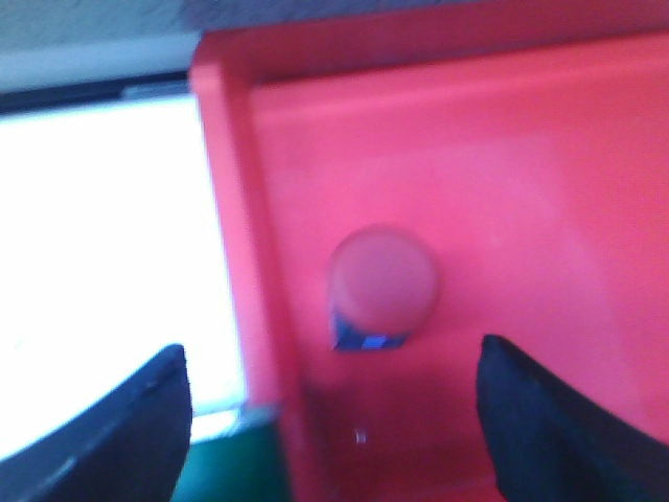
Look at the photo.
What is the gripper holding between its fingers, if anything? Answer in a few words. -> Nothing, it looks empty
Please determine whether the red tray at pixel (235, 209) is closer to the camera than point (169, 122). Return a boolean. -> True
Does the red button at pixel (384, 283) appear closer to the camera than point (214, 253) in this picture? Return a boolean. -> True
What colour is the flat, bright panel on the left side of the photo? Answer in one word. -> White
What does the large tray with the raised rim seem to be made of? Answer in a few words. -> Smooth plastic, it seems
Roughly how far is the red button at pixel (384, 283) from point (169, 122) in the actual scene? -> ~15.9 cm
